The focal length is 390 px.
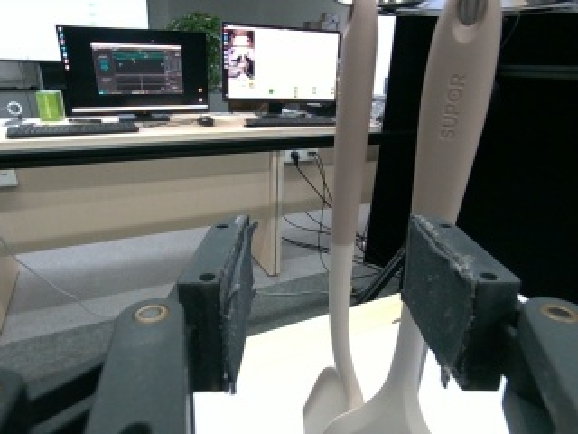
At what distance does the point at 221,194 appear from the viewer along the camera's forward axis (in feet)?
5.626

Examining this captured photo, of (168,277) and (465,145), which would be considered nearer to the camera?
(465,145)

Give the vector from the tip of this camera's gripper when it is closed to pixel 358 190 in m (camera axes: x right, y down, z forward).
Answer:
(0.023, -0.020, 0.086)

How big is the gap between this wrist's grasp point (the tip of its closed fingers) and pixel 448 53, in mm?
81

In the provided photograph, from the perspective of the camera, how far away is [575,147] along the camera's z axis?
112.6cm

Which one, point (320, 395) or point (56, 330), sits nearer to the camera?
point (320, 395)

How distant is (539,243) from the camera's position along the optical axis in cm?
125.6

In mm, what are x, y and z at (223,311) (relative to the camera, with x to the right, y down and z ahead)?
(-12, 18, 73)

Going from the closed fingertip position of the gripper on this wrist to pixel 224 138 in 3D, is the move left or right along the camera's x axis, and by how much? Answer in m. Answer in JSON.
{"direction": "left", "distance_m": 0.203}

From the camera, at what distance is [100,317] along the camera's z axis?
5.290 ft

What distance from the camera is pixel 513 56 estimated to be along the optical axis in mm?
1253

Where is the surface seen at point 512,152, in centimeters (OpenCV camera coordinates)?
(75.2, -21.6, 129.8)

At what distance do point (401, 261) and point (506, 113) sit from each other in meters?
0.669

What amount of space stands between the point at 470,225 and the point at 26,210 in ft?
5.344

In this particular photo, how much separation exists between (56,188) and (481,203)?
1.543m

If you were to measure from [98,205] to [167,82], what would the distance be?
658mm

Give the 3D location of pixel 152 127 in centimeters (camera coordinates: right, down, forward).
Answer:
(-55.6, -36.5, 160.2)

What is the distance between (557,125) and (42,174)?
1692mm

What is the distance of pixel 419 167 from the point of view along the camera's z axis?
6.21 inches

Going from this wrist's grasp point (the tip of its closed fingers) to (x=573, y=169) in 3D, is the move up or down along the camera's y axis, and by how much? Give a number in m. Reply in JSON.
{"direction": "up", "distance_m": 0.149}

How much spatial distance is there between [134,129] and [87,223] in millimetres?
402

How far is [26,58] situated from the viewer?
11.969 ft

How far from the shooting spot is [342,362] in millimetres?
243

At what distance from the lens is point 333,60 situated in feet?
6.517

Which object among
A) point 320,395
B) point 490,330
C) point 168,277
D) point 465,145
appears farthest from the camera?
point 168,277

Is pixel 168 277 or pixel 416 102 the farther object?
pixel 168 277

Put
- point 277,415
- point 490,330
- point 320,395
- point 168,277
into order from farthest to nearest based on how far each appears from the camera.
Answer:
point 168,277 > point 277,415 > point 320,395 > point 490,330
